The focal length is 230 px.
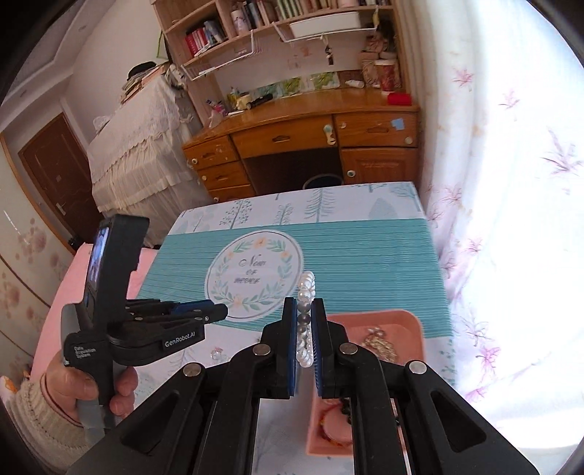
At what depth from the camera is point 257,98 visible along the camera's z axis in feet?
3.773

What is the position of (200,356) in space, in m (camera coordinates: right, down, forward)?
(-0.170, 0.178, 0.322)

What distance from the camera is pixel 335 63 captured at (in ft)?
3.124

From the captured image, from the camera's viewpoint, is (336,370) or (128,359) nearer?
(336,370)

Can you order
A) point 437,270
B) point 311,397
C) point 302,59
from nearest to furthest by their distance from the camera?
point 311,397 → point 437,270 → point 302,59

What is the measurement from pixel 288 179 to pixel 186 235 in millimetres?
671

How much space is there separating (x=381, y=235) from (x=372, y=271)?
80mm

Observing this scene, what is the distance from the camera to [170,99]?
0.922 metres

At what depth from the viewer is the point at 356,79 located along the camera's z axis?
0.997 m

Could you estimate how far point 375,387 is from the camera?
0.057 meters

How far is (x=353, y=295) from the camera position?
0.332 metres

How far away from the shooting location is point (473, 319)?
1.089 ft

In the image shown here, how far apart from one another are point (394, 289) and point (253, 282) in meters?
0.242

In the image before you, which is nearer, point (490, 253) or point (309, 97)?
point (490, 253)

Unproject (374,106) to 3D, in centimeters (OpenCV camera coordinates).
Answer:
(28.0, -55.3, 69.3)

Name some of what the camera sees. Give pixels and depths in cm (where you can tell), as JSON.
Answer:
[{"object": "white pearl bracelet", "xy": [305, 292]}, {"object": "curtain", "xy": [511, 219]}, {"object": "small ring", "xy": [215, 352]}, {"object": "wooden desk", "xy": [310, 145], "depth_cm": 90.2}, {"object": "tray", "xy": [408, 322], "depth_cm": 25.8}, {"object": "teal striped cloth", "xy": [365, 255], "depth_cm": 37.2}]

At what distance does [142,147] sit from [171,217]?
55.5 centimetres

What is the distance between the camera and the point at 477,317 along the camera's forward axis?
321 millimetres
